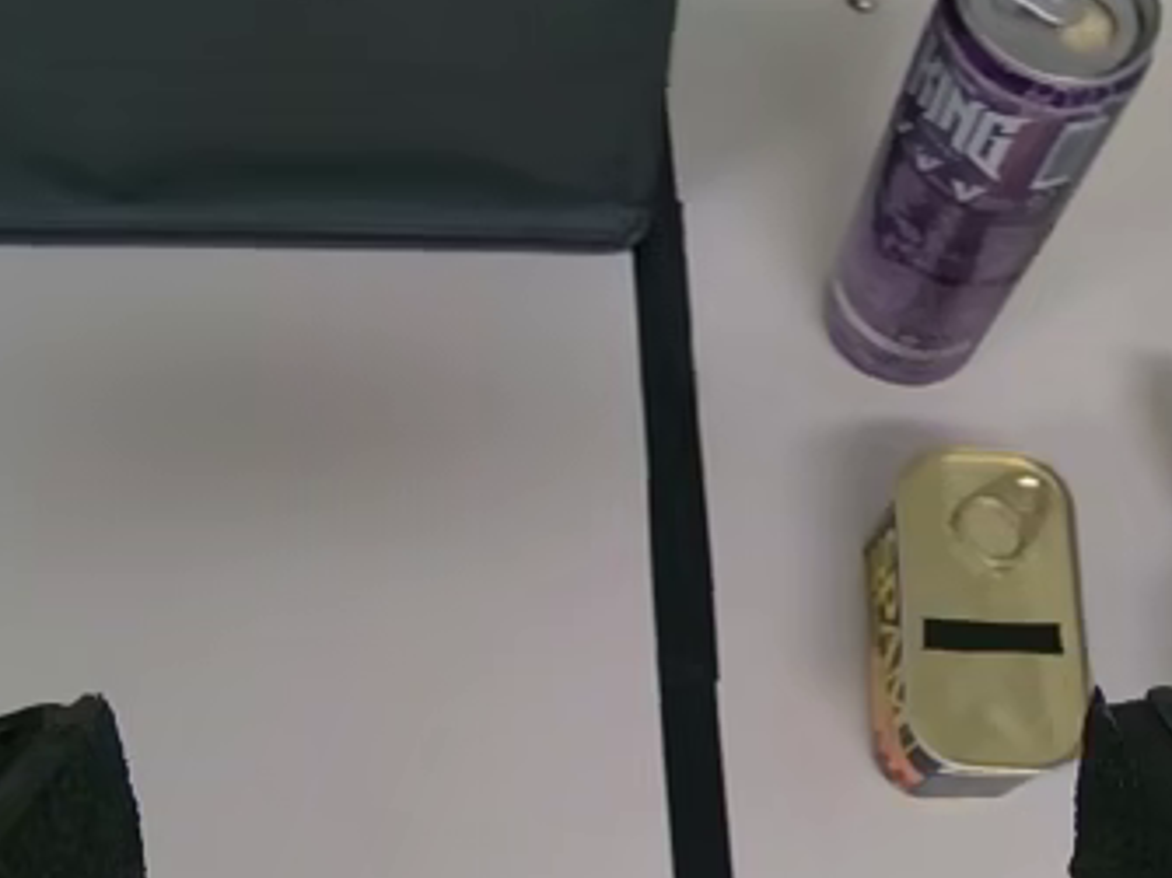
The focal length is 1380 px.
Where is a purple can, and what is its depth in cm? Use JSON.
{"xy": [1033, 54], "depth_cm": 33.8}
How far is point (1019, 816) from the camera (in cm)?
43.3
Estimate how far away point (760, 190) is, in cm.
49.6
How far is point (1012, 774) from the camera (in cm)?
39.6
